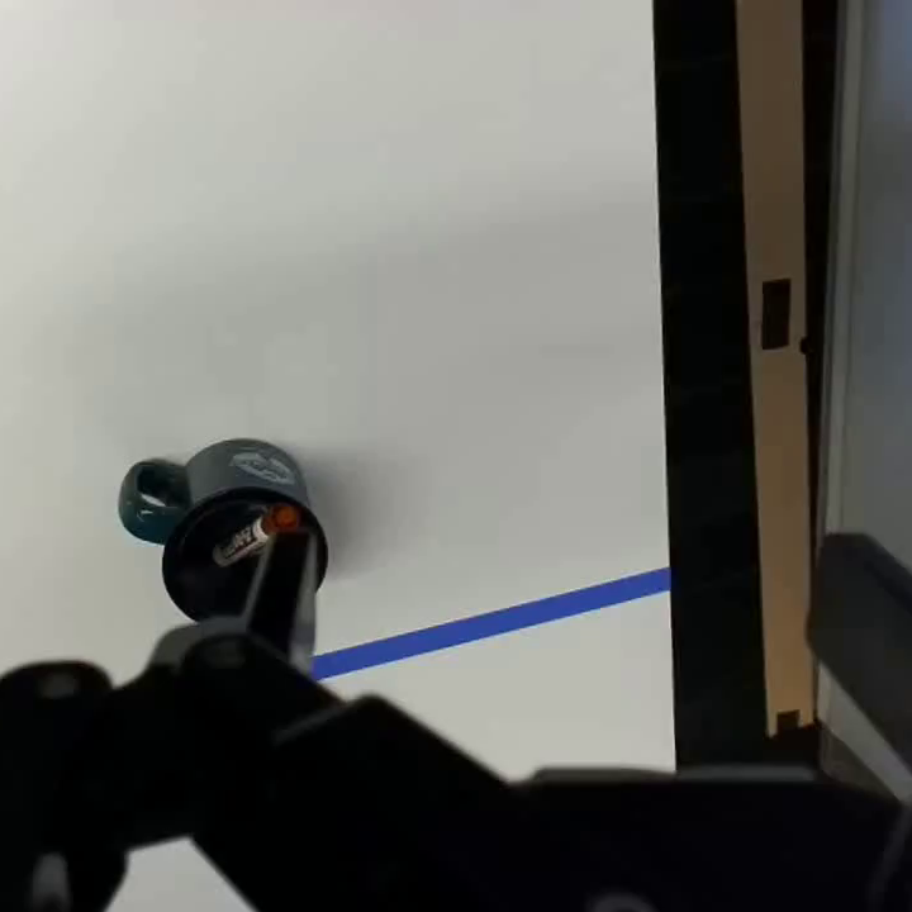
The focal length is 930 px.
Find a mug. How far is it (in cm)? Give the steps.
Location: (205, 508)
Edge pixels: (163, 547), (308, 496)
Apparent span = sqrt((308 - 163)^2 + (547 - 496)^2) = 154 px
Physical span ≈ 9.5 cm
Depth = focal length * physical span / apparent span = 930 * 9.5 / 154 = 57.4 cm
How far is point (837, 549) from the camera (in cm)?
15.1
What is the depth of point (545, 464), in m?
0.706
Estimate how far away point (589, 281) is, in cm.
65.2
